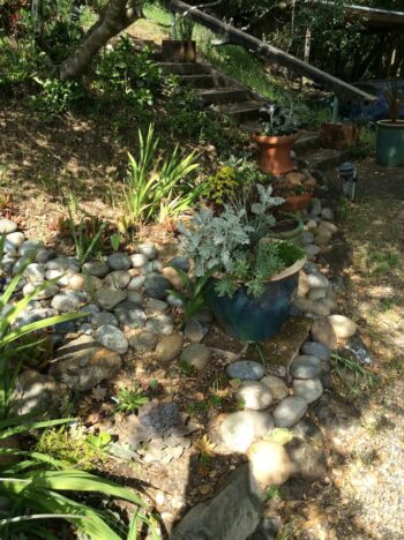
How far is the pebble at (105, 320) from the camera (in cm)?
323.6
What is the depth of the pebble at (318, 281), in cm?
398.6
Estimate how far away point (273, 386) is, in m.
2.979
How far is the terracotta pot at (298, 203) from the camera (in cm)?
492.6
